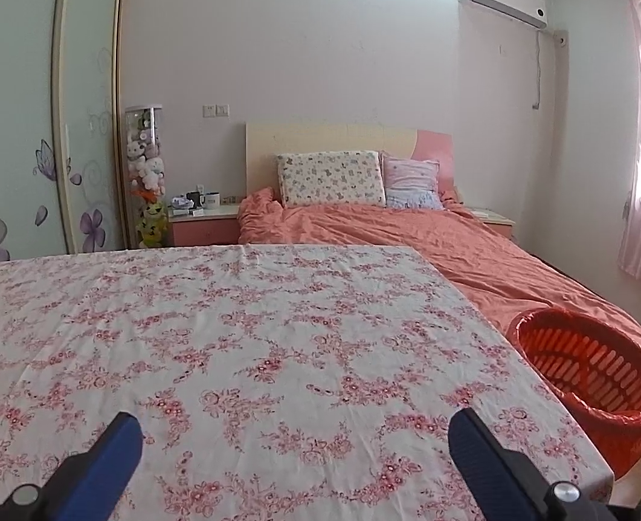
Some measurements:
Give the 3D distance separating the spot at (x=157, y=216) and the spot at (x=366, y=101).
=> 1.60 m.
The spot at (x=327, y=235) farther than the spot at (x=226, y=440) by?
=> 1.48 m.
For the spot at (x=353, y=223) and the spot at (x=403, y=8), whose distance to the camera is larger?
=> The spot at (x=403, y=8).
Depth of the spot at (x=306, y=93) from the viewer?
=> 2.35 m.
